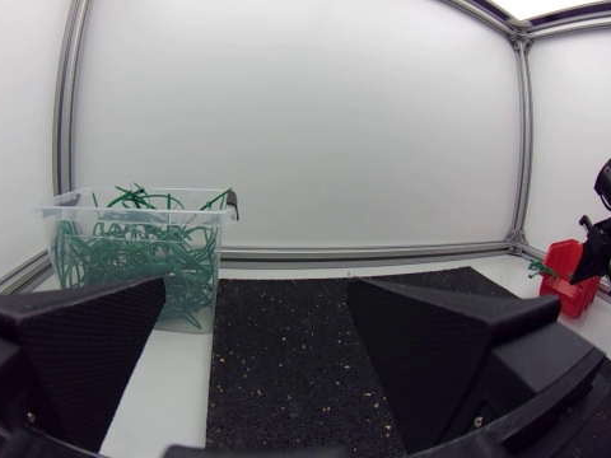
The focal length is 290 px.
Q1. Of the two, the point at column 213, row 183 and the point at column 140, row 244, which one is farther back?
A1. The point at column 213, row 183 is further.

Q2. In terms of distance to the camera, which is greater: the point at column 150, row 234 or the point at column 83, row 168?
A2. Probably the point at column 83, row 168.

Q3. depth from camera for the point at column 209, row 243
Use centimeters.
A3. Approximately 31.5 centimetres.

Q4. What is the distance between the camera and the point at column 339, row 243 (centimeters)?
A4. It's roughly 69.1 centimetres from the lens.

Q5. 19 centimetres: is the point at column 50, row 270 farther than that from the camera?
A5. Yes

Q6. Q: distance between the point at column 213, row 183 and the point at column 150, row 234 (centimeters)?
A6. Looks like 30.7 centimetres.

